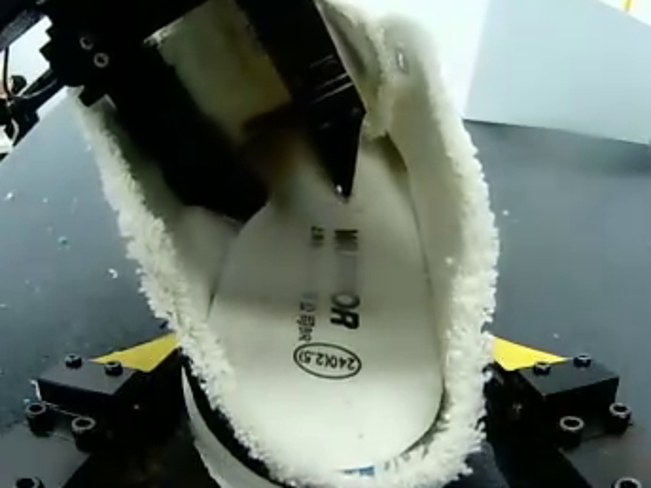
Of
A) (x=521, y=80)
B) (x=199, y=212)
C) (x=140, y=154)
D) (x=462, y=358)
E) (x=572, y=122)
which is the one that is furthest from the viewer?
(x=572, y=122)

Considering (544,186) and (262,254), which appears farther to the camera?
(544,186)

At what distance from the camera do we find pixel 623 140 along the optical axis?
1.159 ft

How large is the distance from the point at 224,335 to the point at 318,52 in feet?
0.29

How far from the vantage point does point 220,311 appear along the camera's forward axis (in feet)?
0.37

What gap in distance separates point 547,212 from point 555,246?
0.04 m

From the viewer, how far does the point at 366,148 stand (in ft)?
0.52

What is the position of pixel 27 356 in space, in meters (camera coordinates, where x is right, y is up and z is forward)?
(-0.105, -0.044, 0.109)

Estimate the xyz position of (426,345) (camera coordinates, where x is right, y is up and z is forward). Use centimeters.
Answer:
(2.8, -2.9, 10.8)

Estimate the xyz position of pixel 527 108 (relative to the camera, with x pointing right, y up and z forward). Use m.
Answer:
(0.186, 0.120, 0.318)

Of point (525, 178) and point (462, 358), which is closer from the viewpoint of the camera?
point (462, 358)

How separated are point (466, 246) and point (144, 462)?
0.09m

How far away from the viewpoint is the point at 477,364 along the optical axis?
3.25 inches

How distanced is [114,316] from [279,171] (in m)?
0.09

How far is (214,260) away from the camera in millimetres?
128

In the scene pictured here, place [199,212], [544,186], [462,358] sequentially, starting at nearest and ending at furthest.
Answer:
1. [462,358]
2. [199,212]
3. [544,186]

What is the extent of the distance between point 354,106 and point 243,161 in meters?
0.04

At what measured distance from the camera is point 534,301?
158 mm

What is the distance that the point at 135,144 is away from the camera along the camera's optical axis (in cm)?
11.7

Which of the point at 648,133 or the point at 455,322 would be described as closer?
the point at 455,322

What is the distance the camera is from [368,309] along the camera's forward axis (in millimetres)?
120

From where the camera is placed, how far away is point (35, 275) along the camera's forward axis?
137 mm

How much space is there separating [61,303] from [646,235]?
13.02 inches
